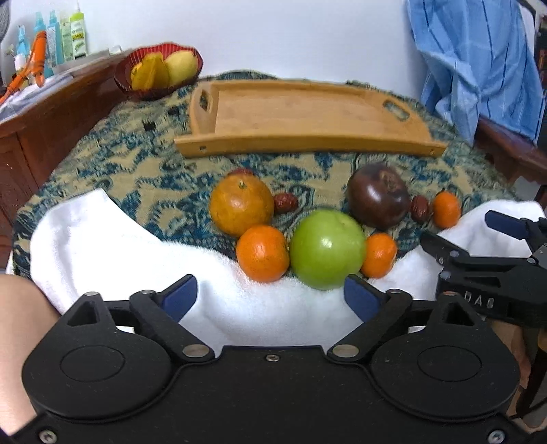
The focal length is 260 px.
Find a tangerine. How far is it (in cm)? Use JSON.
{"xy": [262, 251], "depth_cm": 17.5}
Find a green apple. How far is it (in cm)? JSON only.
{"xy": [326, 252], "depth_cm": 17.0}
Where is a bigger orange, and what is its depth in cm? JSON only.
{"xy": [241, 203], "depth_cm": 19.4}
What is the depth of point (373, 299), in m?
0.104
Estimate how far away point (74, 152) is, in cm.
33.3
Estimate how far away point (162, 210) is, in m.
0.233
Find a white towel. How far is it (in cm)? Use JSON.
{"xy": [103, 239], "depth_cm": 19.3}
